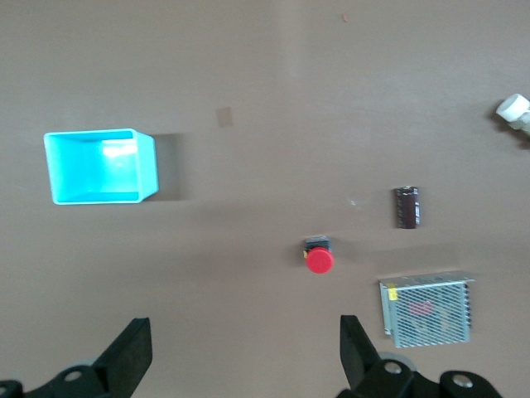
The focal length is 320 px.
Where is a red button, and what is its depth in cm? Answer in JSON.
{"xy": [319, 260], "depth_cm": 45.2}
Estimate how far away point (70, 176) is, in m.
0.517
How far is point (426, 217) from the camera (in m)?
0.498
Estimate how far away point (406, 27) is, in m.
0.461
